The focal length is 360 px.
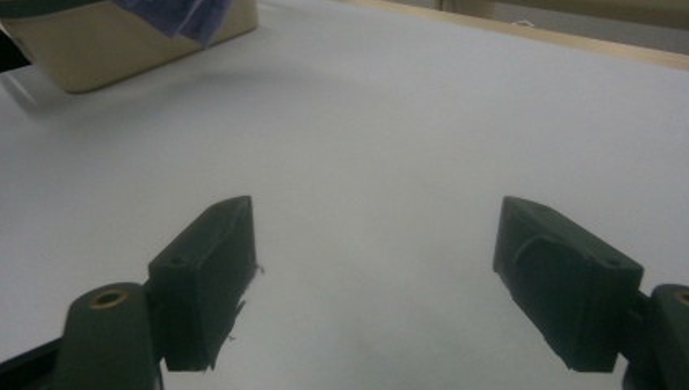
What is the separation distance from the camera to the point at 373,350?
15.8cm

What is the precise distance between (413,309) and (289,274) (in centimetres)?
6.6

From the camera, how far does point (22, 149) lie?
0.29 m

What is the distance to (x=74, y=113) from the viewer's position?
332mm

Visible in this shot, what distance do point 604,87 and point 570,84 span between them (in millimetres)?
27

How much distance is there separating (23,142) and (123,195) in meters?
0.14

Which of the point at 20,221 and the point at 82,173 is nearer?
the point at 20,221

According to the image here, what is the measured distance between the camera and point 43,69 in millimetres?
340

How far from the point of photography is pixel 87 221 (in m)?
0.23

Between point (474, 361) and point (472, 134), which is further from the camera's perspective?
point (472, 134)

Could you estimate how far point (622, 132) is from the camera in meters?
0.26

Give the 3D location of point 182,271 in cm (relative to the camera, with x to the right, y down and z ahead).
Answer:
(-3.0, 1.4, 6.5)

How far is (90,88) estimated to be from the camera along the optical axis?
1.187 ft

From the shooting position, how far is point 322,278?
186 millimetres

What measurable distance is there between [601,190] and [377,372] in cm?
17.9

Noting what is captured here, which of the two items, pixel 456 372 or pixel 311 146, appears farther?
pixel 311 146

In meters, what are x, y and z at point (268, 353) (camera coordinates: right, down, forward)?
(-0.034, 0.071, 0.159)

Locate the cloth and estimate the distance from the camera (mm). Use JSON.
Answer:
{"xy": [183, 17], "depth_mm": 314}
